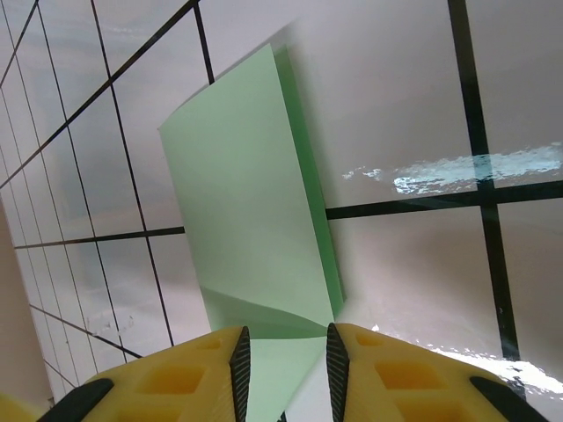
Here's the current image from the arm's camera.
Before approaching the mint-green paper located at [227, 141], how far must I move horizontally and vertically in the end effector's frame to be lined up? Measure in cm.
2.6 to the left, 3.3 up
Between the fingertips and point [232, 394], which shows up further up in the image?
the fingertips
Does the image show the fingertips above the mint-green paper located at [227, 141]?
no
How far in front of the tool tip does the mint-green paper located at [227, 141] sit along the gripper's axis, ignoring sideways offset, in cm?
8.4
